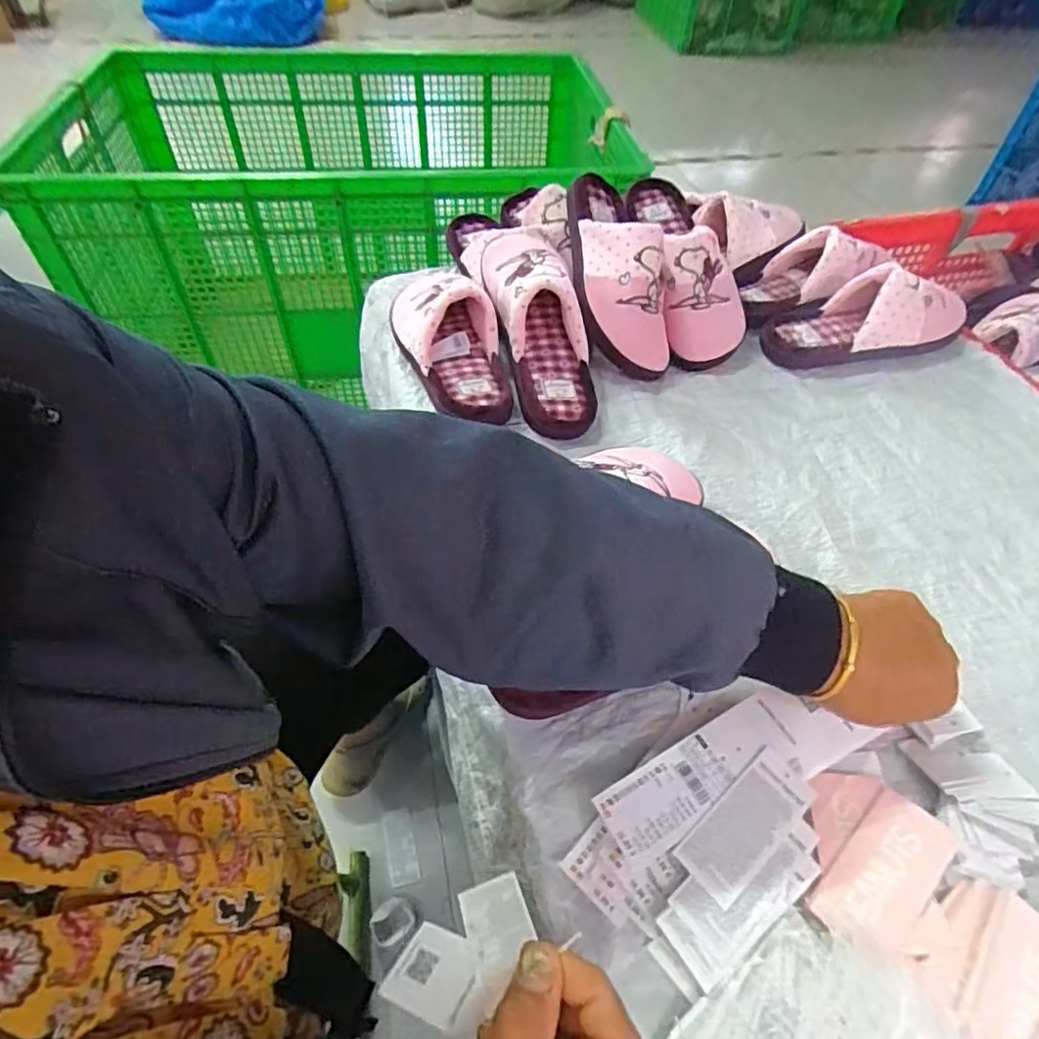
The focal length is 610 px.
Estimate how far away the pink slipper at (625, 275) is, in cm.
65.8
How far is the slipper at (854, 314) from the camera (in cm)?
68.7
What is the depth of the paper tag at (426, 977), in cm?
34.6
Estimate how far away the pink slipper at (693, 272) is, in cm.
68.2
